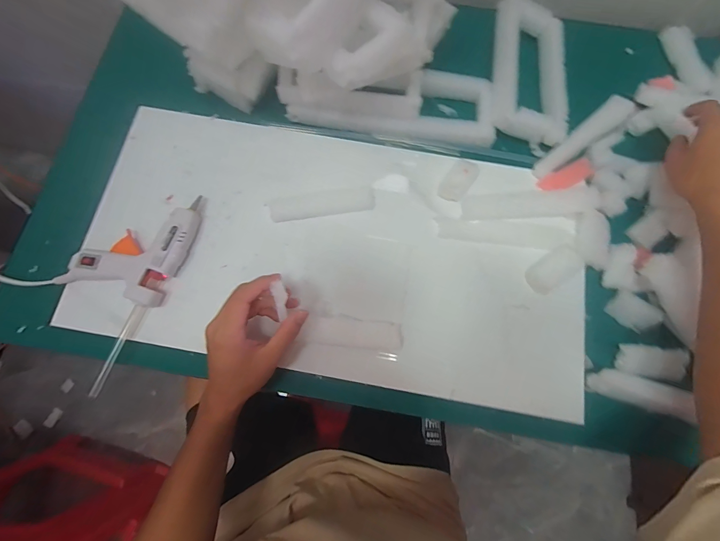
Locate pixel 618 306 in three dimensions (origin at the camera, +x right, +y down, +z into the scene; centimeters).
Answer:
(30.0, 4.2, 40.6)

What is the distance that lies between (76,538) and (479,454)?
996 millimetres

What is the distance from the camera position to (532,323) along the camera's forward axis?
1.328ft

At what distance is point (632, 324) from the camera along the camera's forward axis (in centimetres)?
39.9

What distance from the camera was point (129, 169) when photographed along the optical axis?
0.450 m

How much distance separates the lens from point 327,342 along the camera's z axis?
0.384 m

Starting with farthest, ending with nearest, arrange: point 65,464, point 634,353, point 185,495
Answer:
point 65,464
point 634,353
point 185,495

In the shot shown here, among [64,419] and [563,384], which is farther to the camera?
[64,419]

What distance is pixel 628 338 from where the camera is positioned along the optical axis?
39.3 cm

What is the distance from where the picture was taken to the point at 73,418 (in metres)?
1.060

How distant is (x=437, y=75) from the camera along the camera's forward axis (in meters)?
0.439

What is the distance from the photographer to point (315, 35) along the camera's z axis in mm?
327

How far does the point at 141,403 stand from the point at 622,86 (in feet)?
4.487

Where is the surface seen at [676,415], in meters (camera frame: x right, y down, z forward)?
(0.324, 0.148, 0.357)

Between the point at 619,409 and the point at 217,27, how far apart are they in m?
0.553

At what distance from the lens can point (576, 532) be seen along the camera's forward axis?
1018mm

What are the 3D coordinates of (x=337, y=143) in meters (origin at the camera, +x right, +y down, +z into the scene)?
(-0.029, -0.163, 0.448)

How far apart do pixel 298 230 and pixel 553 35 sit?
1.458 feet

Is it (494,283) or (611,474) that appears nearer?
(494,283)

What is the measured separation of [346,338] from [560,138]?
37.6cm

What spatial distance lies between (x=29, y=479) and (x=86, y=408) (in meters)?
0.200

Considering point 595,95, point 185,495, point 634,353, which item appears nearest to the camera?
point 185,495

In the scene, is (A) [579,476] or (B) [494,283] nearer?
(B) [494,283]
